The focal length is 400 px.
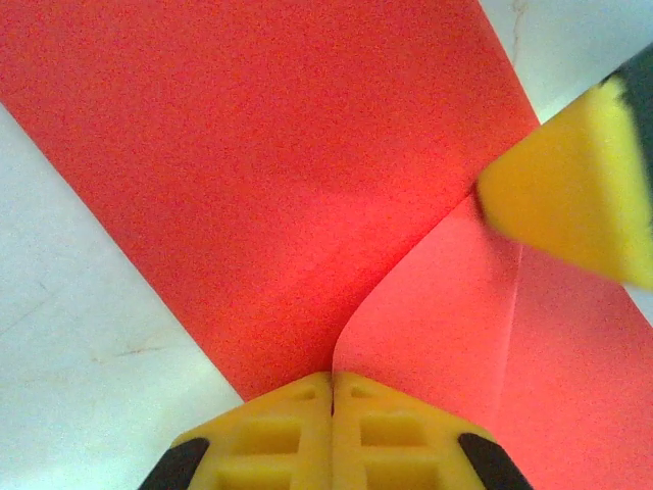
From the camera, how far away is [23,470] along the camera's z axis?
0.269ft

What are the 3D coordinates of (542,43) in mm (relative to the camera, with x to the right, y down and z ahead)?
(55, -51, 101)

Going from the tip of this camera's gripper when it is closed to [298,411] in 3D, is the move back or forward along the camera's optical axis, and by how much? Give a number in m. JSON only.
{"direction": "back", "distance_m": 0.021}

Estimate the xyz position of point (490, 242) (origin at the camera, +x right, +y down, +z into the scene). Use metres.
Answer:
(0.041, 0.000, 0.100)

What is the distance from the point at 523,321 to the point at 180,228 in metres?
0.09

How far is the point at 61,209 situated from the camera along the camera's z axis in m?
0.08

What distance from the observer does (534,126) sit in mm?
102

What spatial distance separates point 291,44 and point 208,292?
0.187 ft

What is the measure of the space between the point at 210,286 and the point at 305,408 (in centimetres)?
3.3

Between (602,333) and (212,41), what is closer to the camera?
(212,41)

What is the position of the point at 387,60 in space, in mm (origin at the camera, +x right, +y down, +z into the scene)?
(14, -42, 92)

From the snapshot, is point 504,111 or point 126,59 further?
point 504,111

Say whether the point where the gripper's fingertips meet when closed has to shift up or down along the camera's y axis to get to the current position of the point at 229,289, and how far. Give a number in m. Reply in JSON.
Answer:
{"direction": "up", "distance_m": 0.025}

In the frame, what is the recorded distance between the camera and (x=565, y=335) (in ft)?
0.35

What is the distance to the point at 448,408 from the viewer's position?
0.10 m

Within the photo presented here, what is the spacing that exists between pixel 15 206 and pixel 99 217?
0.01 meters

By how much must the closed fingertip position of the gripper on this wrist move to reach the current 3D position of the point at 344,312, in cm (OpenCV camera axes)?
(0.3, -1.9, 0.1)

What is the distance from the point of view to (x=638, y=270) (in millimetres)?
64

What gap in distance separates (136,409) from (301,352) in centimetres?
3.8

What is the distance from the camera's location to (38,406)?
8.2 centimetres

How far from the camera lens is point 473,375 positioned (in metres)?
0.10

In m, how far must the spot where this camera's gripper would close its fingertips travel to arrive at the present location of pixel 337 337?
0.01

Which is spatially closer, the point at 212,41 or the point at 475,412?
the point at 212,41

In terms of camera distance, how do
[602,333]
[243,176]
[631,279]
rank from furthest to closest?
1. [602,333]
2. [243,176]
3. [631,279]

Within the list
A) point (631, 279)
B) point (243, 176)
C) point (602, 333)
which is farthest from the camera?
point (602, 333)

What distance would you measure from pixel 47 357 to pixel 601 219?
107 millimetres

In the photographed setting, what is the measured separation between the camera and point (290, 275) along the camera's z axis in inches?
3.58
